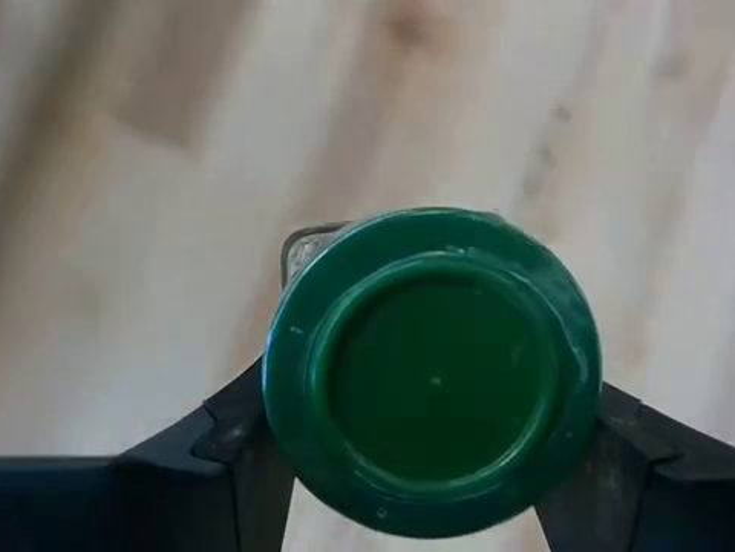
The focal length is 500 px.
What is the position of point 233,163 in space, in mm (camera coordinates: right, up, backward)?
(-68, 57, -251)

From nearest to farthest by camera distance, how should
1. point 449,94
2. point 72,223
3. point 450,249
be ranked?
point 450,249
point 72,223
point 449,94

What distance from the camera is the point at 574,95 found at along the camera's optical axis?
277 mm

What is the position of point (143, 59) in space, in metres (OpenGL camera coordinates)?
(-0.113, 0.109, -0.246)

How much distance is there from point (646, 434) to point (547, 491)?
0.016 meters

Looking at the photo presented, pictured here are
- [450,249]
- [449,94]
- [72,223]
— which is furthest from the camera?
[449,94]

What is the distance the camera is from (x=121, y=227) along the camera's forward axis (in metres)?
0.242

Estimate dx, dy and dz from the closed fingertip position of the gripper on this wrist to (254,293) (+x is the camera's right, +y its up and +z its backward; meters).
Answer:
(-0.065, 0.011, -0.141)

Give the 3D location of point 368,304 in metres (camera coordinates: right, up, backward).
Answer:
(0.000, -0.004, -0.070)

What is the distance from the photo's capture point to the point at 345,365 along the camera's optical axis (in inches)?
2.79

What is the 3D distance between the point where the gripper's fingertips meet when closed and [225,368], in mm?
161

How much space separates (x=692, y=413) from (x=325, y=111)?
263mm

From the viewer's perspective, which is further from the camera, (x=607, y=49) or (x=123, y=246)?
(x=607, y=49)

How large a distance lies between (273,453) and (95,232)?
0.217 meters

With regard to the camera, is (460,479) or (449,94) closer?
(460,479)

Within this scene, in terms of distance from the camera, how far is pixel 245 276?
0.250 metres

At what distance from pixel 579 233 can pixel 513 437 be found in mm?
230

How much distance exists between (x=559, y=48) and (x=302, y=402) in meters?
0.277

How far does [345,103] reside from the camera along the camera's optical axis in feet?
0.852

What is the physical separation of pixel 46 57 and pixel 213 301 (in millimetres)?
132

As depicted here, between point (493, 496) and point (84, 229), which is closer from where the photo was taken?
point (493, 496)

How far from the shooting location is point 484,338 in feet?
0.232

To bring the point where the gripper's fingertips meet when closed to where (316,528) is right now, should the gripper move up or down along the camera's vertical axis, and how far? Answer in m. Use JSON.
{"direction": "down", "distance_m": 0.109}

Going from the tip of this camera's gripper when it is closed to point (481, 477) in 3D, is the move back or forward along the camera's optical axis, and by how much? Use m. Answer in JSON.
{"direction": "back", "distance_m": 0.039}

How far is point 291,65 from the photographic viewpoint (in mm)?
256

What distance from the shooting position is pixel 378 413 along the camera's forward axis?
71 mm

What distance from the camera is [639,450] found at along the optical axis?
2.39 inches
